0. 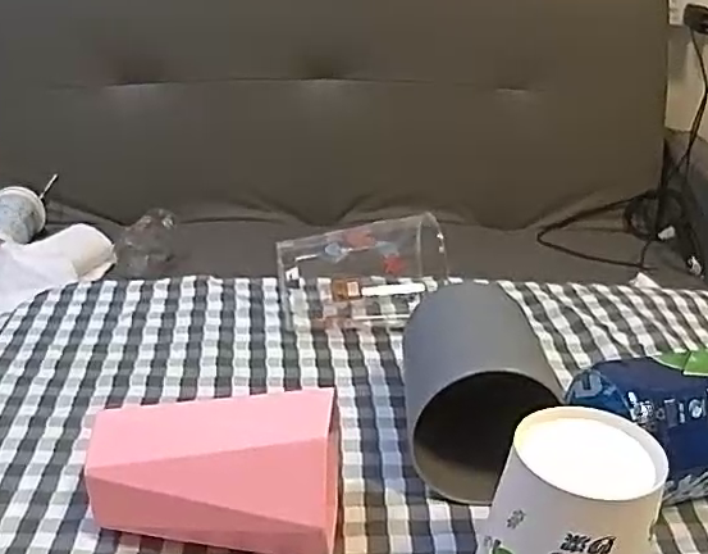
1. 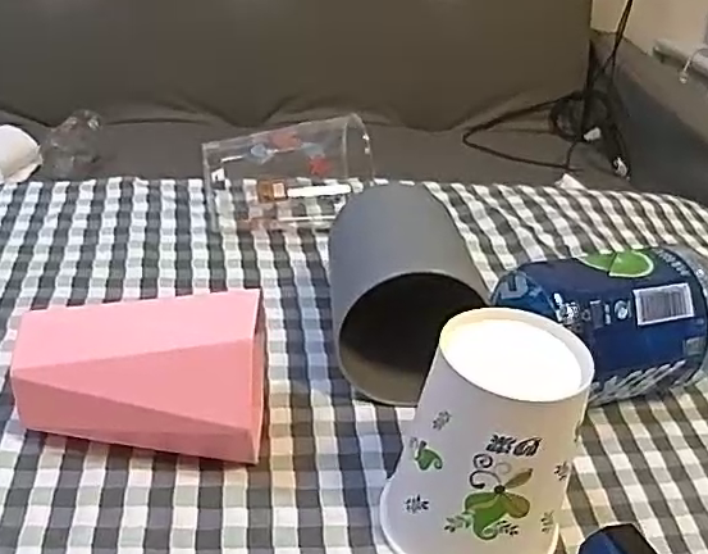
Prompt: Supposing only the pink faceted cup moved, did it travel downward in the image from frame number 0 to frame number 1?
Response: No

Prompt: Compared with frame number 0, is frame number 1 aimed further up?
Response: No

